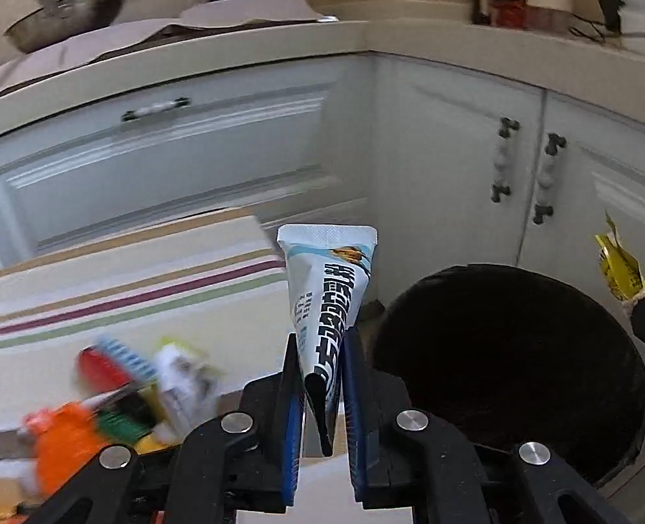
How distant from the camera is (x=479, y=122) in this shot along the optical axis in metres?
0.52

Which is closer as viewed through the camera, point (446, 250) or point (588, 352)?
point (588, 352)

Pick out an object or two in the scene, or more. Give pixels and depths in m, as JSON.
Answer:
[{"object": "white toothpaste tube", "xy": [328, 305], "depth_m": 0.114}, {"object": "counter", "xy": [188, 46], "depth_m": 0.549}, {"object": "wrapper", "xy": [618, 269], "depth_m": 0.168}, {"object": "black-lined trash bin", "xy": [512, 369], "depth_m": 0.443}]

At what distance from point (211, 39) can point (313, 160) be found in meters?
0.32

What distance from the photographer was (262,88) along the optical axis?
65.3 cm

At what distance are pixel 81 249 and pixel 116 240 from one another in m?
0.04

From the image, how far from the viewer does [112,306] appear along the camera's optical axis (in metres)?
0.30

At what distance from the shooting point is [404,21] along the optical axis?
56.1 centimetres

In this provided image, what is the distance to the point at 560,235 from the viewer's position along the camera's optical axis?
17.45 inches

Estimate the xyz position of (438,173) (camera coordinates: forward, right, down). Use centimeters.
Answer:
(64.8, 19.8, -15.1)

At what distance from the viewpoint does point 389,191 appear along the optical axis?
0.82 m

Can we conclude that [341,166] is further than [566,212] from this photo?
Yes

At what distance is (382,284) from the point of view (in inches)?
39.48

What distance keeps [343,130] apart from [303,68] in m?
0.16

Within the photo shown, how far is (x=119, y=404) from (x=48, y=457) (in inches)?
2.23

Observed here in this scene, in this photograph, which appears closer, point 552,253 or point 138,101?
point 552,253

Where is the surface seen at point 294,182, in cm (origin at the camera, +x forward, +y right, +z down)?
(78.5, -5.6, -16.0)

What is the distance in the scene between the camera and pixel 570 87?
33.2 centimetres
